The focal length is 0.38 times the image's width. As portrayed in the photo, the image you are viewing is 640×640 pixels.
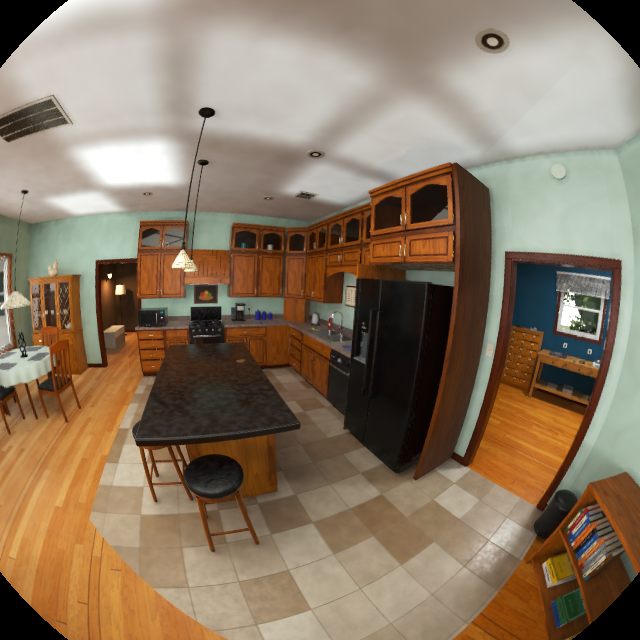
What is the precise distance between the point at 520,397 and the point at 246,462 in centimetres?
458.7

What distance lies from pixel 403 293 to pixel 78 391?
4.769m

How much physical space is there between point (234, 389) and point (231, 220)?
378.5 cm

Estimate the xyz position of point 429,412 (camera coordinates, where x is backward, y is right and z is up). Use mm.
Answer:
(-1930, 974, -823)

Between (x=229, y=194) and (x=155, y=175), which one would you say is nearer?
(x=155, y=175)

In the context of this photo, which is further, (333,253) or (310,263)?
(310,263)

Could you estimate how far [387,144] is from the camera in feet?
5.692

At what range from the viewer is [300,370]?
4.182 meters

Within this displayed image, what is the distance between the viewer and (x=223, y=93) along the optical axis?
3.449 ft

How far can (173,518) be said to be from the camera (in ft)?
3.884

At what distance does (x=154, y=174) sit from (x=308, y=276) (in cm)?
307.3

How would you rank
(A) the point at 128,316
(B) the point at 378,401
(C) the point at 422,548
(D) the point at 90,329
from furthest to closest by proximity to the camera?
(A) the point at 128,316, (D) the point at 90,329, (B) the point at 378,401, (C) the point at 422,548

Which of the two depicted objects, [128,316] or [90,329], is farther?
[128,316]

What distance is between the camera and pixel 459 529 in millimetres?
1180

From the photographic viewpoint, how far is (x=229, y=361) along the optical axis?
224.1 cm

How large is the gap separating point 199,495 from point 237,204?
13.485 ft

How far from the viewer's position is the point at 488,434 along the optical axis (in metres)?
2.413

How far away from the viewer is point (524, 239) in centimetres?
146.3

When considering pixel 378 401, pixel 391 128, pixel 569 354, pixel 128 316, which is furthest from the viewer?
pixel 128 316

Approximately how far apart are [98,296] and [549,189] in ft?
21.223

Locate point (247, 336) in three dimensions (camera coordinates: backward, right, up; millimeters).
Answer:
(-4283, -1305, -297)

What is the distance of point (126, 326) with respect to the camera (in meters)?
6.257

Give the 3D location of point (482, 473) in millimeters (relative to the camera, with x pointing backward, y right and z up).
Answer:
(-1761, 1649, -1558)
